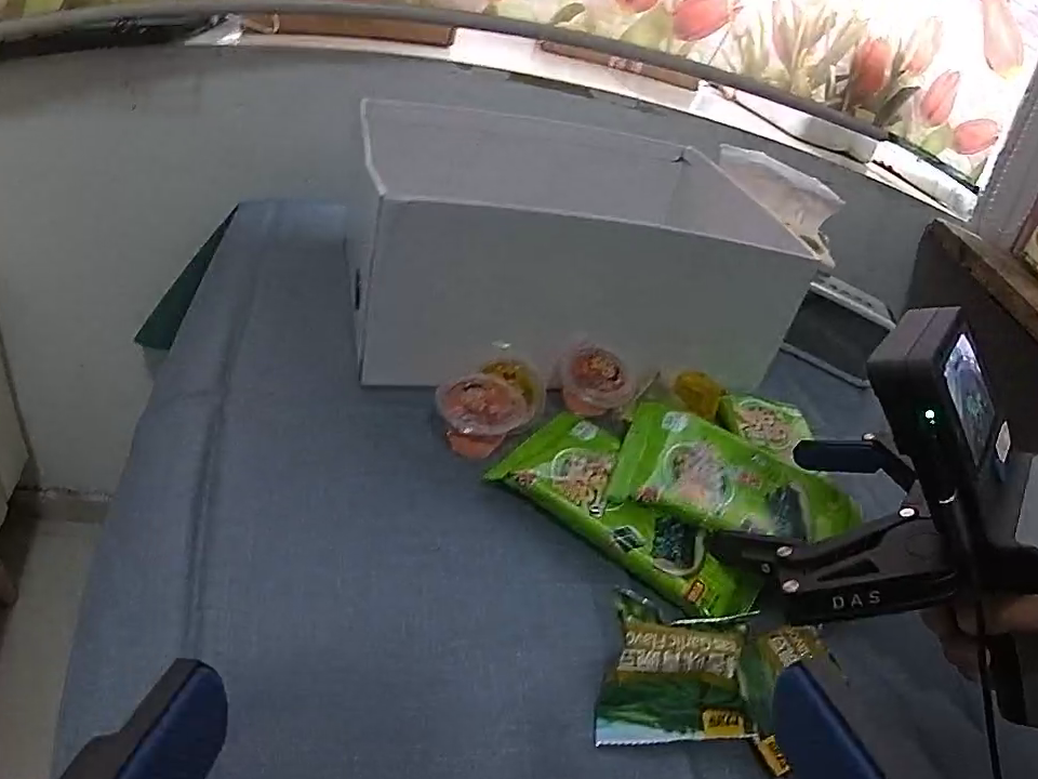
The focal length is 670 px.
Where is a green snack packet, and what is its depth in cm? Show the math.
Location: (560, 467)
Edge pixels: (524, 440), (756, 593)
Size in the image = sqrt((756 - 524)^2 + (593 - 440)^2) = 278 px
Actual size: about 14.6 cm
Depth = focal length * actual size / size in the image = 670 * 14.6 / 278 = 35.2 cm
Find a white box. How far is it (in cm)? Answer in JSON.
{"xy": [536, 238], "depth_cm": 33.9}
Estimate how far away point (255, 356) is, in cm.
38.2
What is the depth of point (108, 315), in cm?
70.2
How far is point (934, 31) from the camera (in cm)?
56.8
